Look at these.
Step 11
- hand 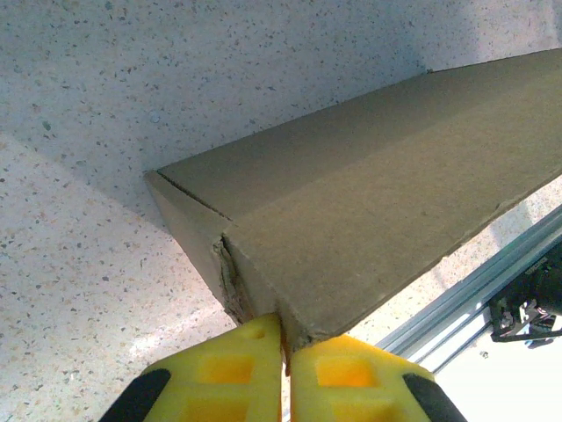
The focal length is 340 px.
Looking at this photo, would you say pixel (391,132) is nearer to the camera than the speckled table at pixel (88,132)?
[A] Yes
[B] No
A

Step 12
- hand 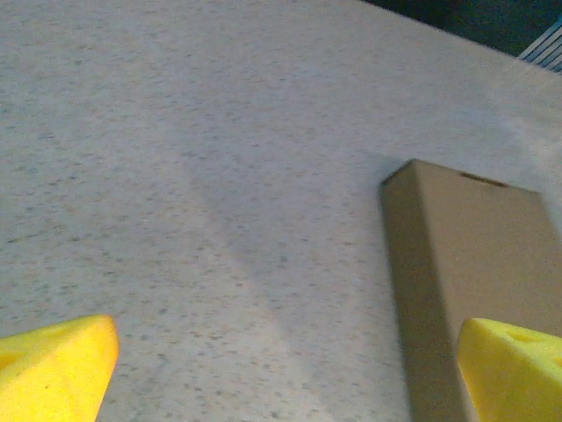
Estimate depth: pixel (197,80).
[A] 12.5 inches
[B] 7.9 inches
A

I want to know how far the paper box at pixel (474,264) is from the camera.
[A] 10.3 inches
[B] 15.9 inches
A

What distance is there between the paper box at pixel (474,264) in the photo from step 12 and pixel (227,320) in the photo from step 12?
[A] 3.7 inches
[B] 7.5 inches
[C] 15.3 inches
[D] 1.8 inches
B

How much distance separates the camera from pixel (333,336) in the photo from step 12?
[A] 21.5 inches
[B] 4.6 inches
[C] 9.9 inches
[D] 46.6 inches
C

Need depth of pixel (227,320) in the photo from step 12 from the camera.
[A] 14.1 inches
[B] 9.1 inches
B

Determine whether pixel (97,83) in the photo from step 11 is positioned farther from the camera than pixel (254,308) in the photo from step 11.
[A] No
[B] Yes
B

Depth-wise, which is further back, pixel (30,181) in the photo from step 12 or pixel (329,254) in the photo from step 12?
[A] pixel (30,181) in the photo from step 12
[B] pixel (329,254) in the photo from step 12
B

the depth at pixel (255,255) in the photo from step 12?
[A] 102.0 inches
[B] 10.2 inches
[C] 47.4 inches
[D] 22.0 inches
B

